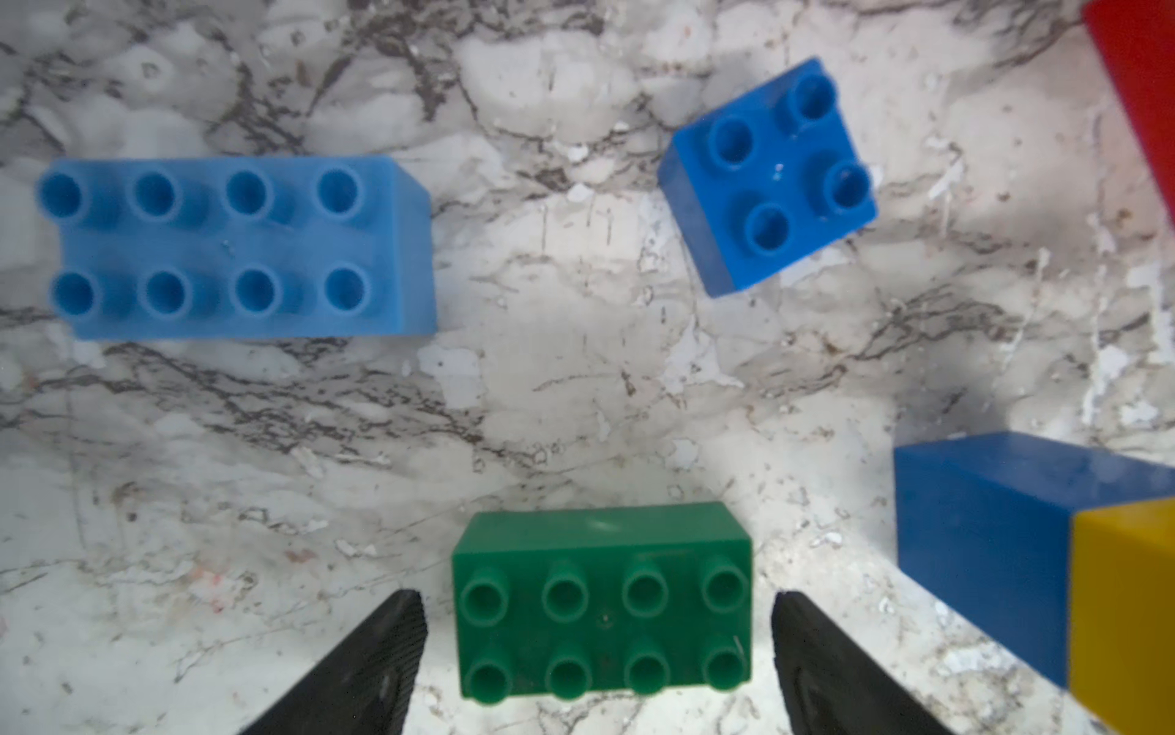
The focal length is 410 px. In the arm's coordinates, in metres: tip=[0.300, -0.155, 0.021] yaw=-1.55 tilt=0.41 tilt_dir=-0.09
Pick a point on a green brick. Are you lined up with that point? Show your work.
Green brick: at (601, 602)
Spot straight below the gripper: (593, 608)
Error right in the image: about 0.001 m
Error up in the image: about 0.007 m
Image right, in the arm's axes = (cos(yaw), sin(yaw)) = (cos(-1.55), sin(-1.55)) = (0.021, -1.000)
Image up, in the arm's axes = (-sin(yaw), cos(yaw)) = (1.000, 0.021)
Move = error right * image right + error up * image up = 0.001 * (0.021, -1.000) + 0.007 * (1.000, 0.021) = (0.007, -0.001) m
Target = tip + move = (0.300, -0.155) + (0.007, -0.001) = (0.307, -0.156) m
Distance to move = sqrt(0.007^2 + (-0.001)^2) = 0.007 m
Lined up (within 0.02 m)? 0.007 < 0.02, so yes
